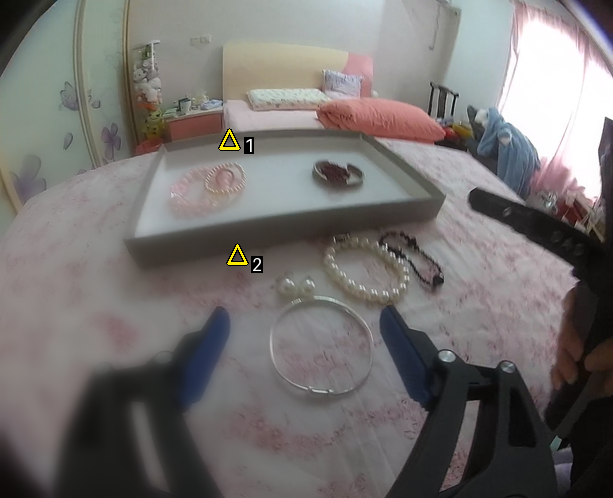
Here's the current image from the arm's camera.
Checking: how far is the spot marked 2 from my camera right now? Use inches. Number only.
7.4

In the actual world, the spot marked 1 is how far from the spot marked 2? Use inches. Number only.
8.2

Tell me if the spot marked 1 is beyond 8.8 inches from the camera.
Yep.

